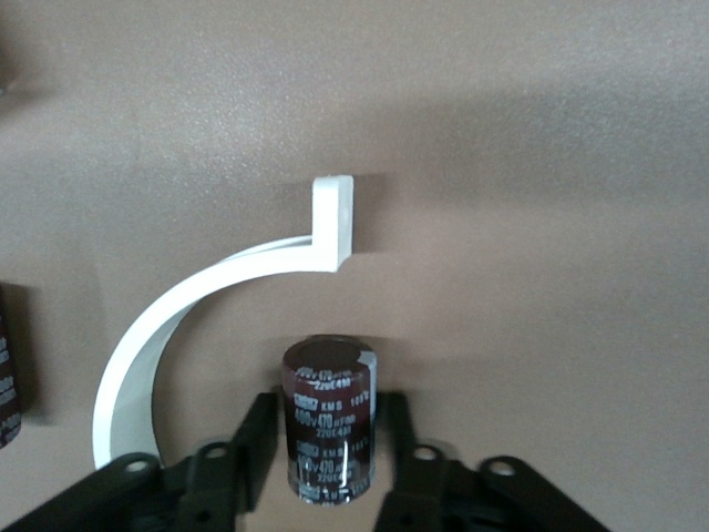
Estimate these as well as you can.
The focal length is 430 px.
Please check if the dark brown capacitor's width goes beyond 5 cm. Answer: no
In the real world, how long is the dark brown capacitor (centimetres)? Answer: 5.4
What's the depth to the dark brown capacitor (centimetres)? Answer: 13.0
